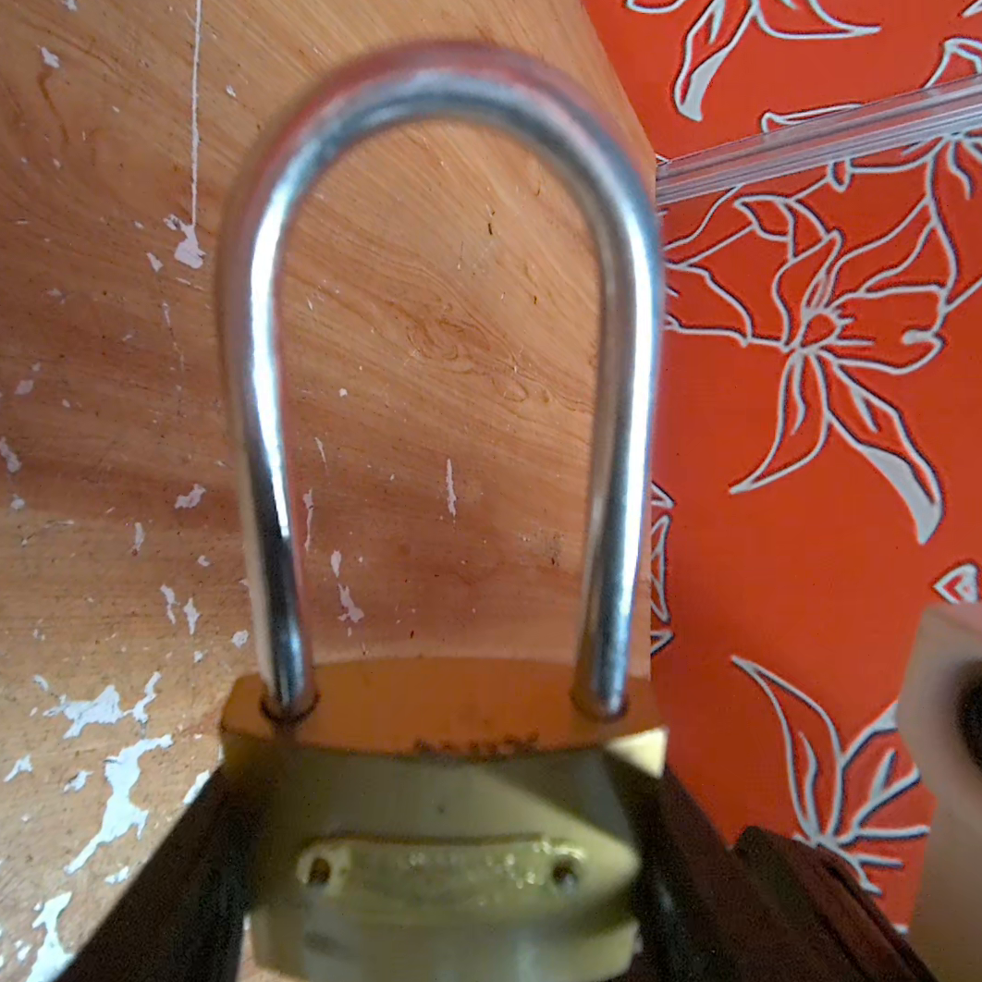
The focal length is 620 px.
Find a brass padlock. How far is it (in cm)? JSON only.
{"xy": [448, 789], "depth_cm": 7.3}
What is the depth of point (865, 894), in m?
0.15
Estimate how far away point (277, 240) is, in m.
0.06
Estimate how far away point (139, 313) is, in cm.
19.1
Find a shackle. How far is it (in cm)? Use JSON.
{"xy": [479, 83], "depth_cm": 5.8}
